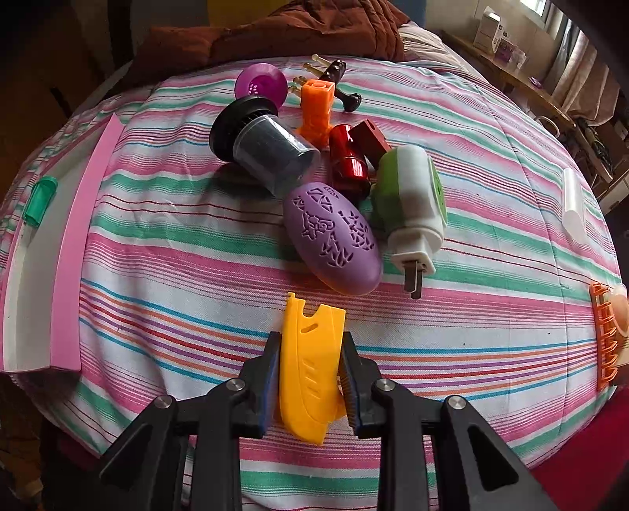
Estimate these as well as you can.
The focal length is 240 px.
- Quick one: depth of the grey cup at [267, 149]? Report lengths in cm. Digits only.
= 13.2
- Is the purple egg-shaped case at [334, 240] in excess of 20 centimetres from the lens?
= No.
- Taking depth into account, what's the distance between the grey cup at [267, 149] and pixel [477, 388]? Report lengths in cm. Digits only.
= 19.9
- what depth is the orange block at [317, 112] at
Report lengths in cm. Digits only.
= 14.6
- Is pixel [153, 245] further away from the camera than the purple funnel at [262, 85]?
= No.
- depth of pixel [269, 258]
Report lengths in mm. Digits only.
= 143
